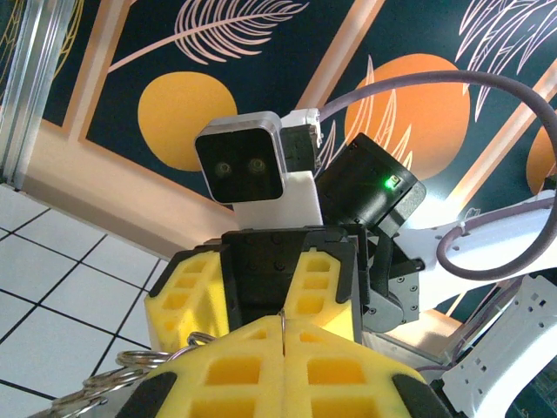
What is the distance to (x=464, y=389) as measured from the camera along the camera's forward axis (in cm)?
43.0

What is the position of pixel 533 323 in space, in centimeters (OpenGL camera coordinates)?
(28.3, -12.4, -37.6)

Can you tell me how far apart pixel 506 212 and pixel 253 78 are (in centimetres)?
43.4

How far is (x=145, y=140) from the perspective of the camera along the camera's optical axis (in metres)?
0.626

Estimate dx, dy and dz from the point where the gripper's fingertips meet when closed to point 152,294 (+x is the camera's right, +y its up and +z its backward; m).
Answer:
(-0.056, -0.003, -0.058)

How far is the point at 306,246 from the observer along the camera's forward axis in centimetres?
16.8

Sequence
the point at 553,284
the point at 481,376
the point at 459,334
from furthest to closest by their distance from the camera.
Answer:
the point at 459,334 > the point at 481,376 > the point at 553,284

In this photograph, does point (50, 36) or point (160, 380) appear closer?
point (160, 380)

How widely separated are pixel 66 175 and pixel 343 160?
0.593 m

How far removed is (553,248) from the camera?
0.303m

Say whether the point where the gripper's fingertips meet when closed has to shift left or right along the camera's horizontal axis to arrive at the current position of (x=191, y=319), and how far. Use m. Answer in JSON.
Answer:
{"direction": "left", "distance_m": 0.036}

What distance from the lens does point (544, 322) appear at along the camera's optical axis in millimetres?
367

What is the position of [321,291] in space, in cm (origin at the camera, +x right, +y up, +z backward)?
(1.8, -3.2, -13.6)

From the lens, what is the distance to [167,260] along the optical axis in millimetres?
624

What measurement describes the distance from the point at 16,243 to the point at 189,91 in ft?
1.153

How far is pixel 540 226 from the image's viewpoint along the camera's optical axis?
0.298 meters

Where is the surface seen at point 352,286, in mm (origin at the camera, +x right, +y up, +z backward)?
(30, -30, -136)

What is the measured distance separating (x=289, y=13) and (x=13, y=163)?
21.63 inches

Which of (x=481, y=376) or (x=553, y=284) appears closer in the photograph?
(x=553, y=284)

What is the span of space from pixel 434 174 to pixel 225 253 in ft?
1.934

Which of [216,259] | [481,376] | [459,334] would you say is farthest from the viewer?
[459,334]

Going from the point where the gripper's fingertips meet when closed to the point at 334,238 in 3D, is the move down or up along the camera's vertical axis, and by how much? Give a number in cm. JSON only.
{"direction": "up", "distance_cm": 2.1}

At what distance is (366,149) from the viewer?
9.58 inches

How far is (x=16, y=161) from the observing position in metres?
0.614

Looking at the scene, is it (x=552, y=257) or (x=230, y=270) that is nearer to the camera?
(x=230, y=270)

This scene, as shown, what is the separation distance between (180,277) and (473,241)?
25.7 centimetres

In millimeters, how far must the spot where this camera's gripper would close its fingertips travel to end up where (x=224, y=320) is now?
87
